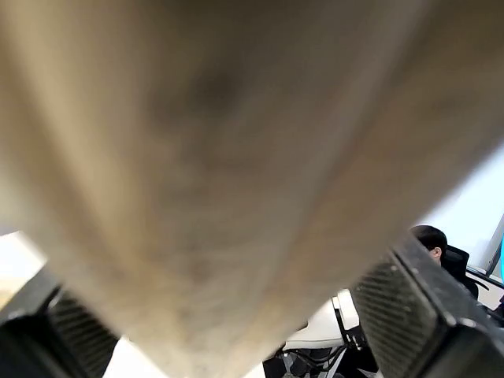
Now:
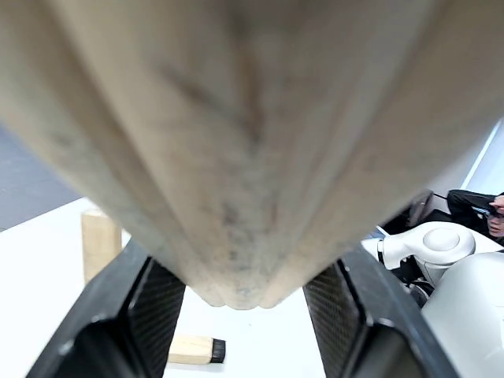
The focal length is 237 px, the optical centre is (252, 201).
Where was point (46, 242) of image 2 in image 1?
out of view
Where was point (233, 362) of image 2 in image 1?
out of view
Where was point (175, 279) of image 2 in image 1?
on the gripper
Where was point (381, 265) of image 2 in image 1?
on the gripper
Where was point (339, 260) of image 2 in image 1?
on the gripper
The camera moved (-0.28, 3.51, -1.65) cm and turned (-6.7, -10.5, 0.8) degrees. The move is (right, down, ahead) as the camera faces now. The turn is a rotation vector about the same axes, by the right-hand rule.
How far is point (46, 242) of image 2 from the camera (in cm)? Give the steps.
Match in image 1: out of view, so can't triangulate
Depth: about 51.0 cm
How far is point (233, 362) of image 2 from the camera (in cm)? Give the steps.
Match in image 1: out of view, so can't triangulate
Depth: about 38.8 cm
